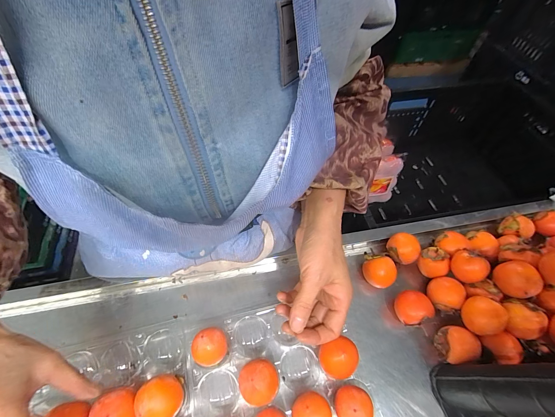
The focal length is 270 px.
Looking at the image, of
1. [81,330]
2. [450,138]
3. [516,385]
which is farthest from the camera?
[450,138]

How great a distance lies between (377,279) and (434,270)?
7.9 centimetres

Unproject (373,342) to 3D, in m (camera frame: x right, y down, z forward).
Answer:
(0.125, 0.174, 0.347)

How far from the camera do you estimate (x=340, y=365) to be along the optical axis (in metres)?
0.291

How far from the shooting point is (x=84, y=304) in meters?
0.365

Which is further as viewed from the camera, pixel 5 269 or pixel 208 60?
pixel 5 269

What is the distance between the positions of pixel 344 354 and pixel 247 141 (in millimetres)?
249

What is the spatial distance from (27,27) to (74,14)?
2.3 centimetres

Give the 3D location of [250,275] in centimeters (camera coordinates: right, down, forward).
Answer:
(-3.9, 9.8, 38.8)

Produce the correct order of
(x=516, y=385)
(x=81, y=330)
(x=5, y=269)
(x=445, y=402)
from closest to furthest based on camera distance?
(x=516, y=385), (x=5, y=269), (x=445, y=402), (x=81, y=330)

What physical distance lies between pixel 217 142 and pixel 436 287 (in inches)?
13.56

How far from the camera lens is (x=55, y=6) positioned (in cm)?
12.6

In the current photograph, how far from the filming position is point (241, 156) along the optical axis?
0.184 meters

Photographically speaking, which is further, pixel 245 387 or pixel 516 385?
pixel 245 387

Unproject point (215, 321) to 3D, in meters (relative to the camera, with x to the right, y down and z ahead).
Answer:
(-0.082, 0.150, 0.355)

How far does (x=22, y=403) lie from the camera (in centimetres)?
20.8

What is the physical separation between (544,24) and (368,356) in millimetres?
923

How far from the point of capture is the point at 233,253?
316 millimetres

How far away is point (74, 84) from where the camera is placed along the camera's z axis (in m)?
0.137

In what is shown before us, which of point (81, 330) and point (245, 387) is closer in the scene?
point (245, 387)

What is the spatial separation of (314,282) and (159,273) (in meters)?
0.196

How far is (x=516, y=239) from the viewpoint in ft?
1.275

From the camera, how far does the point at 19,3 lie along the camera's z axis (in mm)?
123
